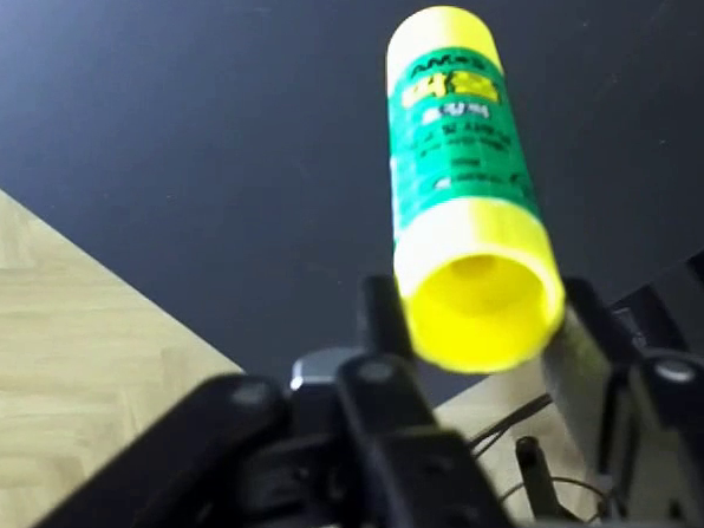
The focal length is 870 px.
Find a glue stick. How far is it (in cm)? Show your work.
Position in the image: (461, 156)
Edges: (392, 210), (527, 172)
Size in the image = √((527 - 392)² + (210 - 172)²) = 140 px
Actual size ≈ 2.7 cm
Depth = focal length · actual size / size in the image = 870 · 2.7 / 140 = 16.8 cm
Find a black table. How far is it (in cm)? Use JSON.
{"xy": [130, 92], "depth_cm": 40.3}
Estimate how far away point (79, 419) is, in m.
1.579
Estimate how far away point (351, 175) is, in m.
0.436
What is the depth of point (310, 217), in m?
0.451
